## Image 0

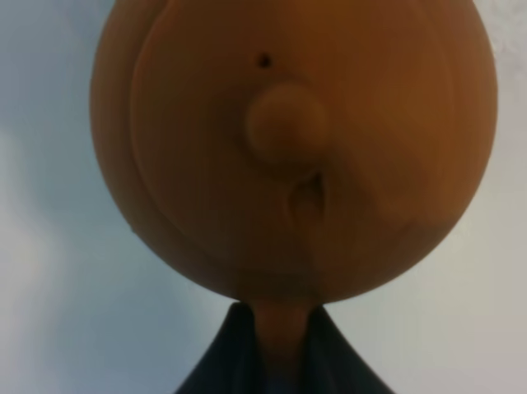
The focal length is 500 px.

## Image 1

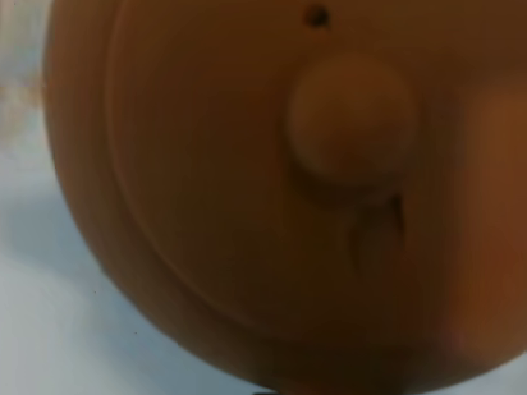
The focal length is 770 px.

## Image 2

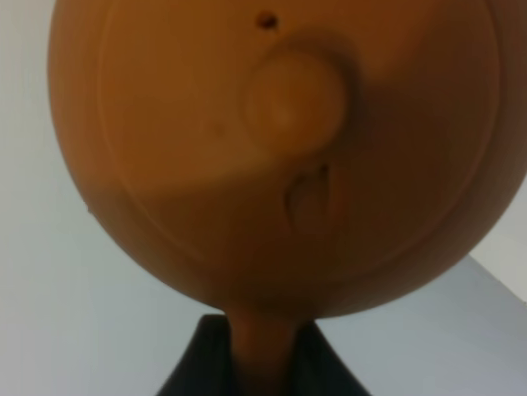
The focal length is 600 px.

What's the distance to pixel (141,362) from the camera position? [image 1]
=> 27.7 centimetres
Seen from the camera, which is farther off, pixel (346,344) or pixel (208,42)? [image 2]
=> Pixel (346,344)
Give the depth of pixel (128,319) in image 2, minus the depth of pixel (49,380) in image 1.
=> 10.7 centimetres
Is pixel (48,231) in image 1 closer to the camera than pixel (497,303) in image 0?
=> No
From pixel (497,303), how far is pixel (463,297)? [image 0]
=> 1.4 centimetres
